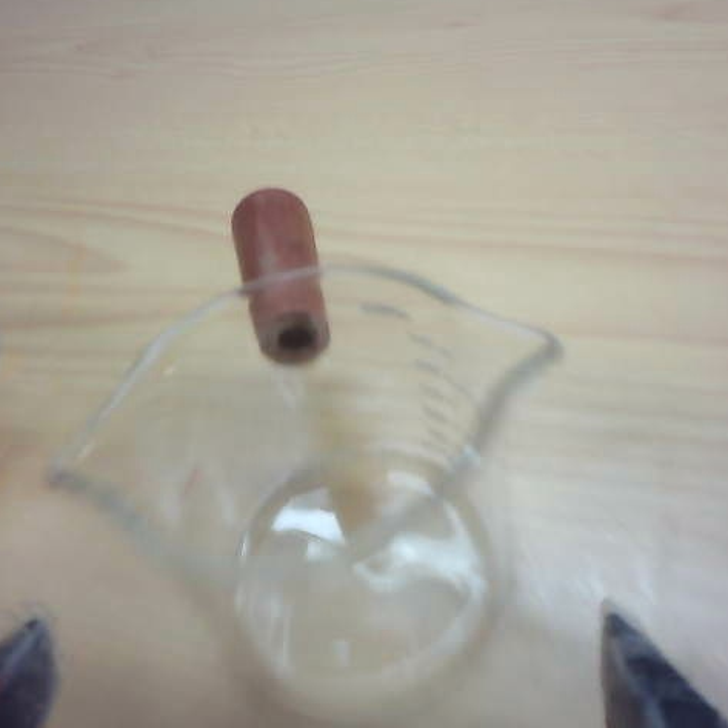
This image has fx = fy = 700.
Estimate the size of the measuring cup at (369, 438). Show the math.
Physical size ≈ 9.4 cm
Endpoints: (221, 591), (490, 316)
Apparent size = √((490 - 221)² + (591 - 316)²) = 385 px
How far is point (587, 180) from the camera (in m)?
0.222
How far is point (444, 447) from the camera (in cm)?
15.8
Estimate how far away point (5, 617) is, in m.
0.145
